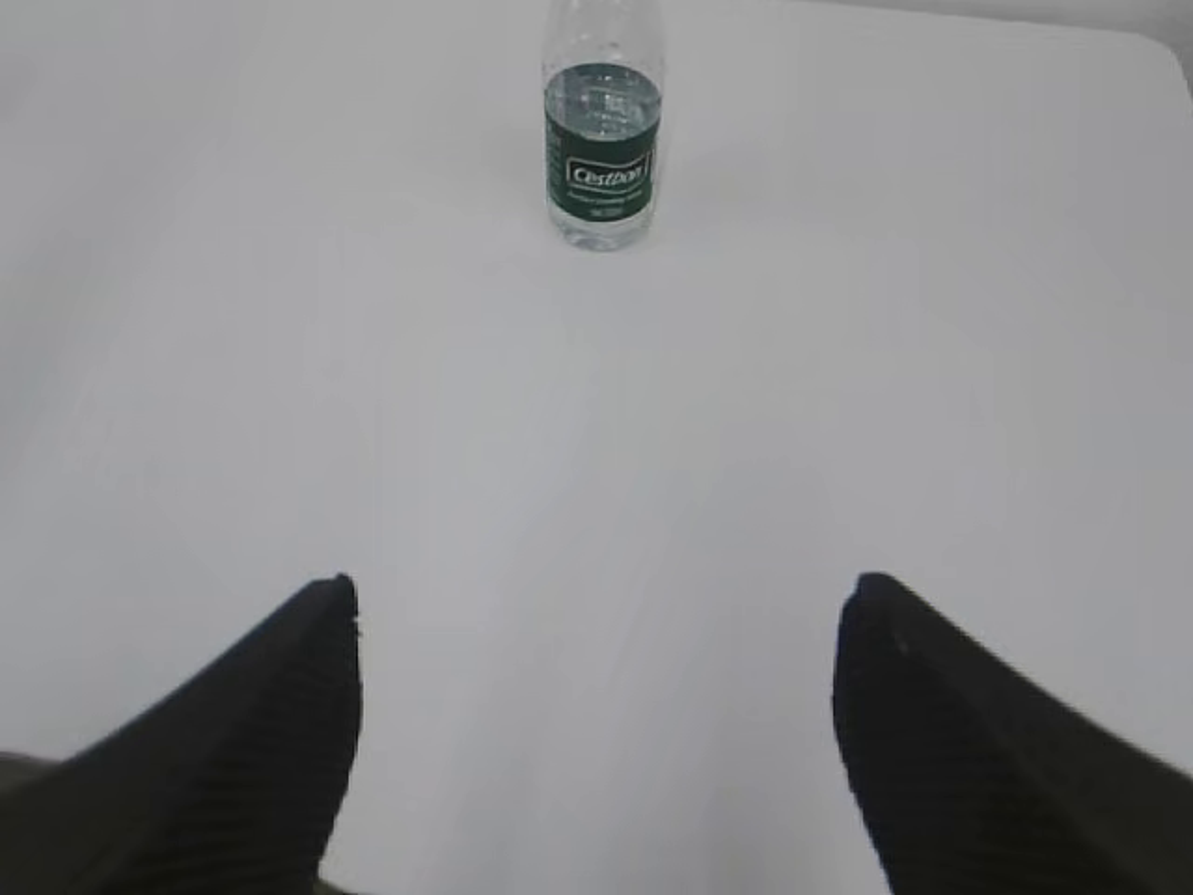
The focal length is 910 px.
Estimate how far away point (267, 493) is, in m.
0.41
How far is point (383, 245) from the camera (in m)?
0.50
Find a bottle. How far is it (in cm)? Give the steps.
Location: (603, 47)
Edges: (547, 125), (658, 125)
Size in the image = 658 − 547 = 111 px
Physical size ≈ 5.4 cm
Depth = focal length × physical size / size in the image = 910 × 5.4 / 111 = 44.3 cm
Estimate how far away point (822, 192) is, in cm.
53.5
